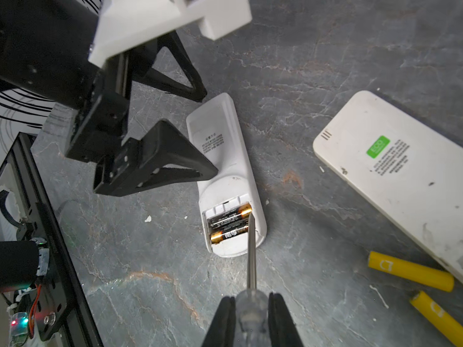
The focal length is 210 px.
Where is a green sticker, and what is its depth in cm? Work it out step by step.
Location: (378, 147)
Opposite edges: (370, 155), (386, 137)
Apparent size = √((386 − 370)² + (155 − 137)²) = 24 px
Physical size ≈ 1.5 cm
Depth = focal length × physical size ÷ apparent size = 210 × 1.5 ÷ 24 = 13.1 cm
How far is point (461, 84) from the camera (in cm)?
14.2
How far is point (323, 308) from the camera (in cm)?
15.3
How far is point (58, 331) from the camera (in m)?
0.274
